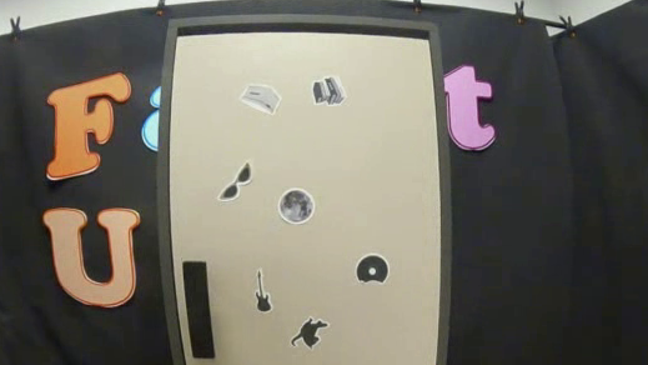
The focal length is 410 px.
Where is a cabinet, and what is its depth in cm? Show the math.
Position in the image: (306, 246)
Opposite edges: (168, 254), (449, 248)
Apparent size = √((449 - 168)² + (254 - 248)²) = 281 px
Actual size ≈ 27.3 cm
Distance from the camera = focal length · actual size / apparent size = 410 · 27.3 / 281 = 39.8 cm
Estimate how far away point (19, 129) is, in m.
0.748
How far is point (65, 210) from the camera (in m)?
0.760
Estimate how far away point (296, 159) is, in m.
0.372
